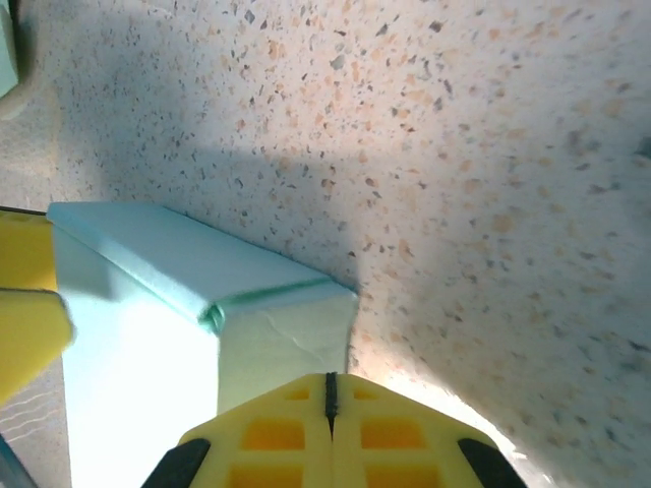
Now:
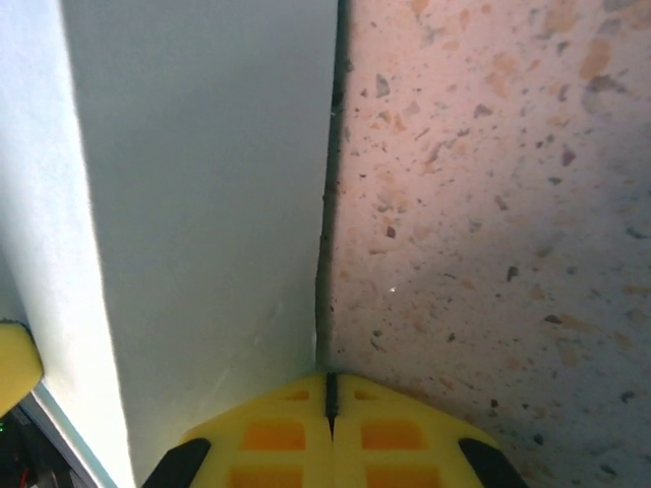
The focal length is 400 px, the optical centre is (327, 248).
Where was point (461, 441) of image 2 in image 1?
on the gripper
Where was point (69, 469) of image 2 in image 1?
out of view
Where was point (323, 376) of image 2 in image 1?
on the gripper
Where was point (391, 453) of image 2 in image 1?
on the gripper
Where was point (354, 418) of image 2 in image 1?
on the gripper
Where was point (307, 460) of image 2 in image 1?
on the gripper
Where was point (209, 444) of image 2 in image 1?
on the gripper
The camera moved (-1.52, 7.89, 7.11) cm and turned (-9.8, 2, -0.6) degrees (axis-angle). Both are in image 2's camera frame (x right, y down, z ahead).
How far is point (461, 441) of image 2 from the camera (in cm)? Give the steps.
In image 1: it moves with the camera, so can't triangulate
Depth by eye ≈ 6.3 cm
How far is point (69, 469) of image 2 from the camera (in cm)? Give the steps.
In image 1: out of view, so can't triangulate
Depth by eye ≈ 32.3 cm
